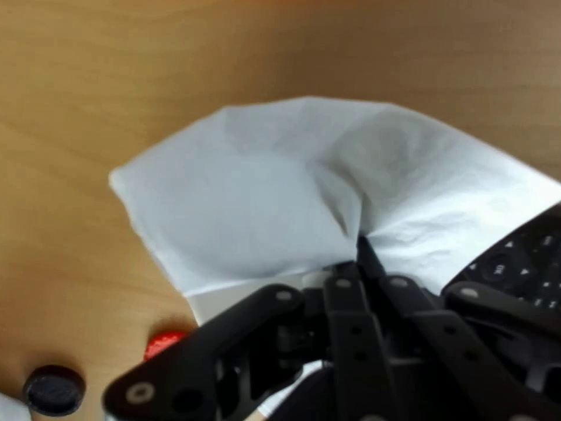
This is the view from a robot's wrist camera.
Question: If you stretched a string from the surface at (530, 127) straight to the surface at (349, 150), how long would it be? A rough figure will do. Spell it out.
Answer: Nine centimetres.

Question: Can you see whether the surface at (215, 325) or the surface at (349, 150) is farther from the camera?
Answer: The surface at (349, 150).

Question: Given the surface at (90, 32) and the surface at (530, 127), return the one farther from the camera.
Answer: The surface at (530, 127).

Question: How far off is the surface at (290, 254) from whoever took this picture? A rough figure will do. Spell it out.
Answer: Sixteen centimetres.

Question: In the actual world, the surface at (90, 32) is how far from the surface at (215, 325)? A rough figure will do. Spell it out.
Answer: Twelve centimetres.

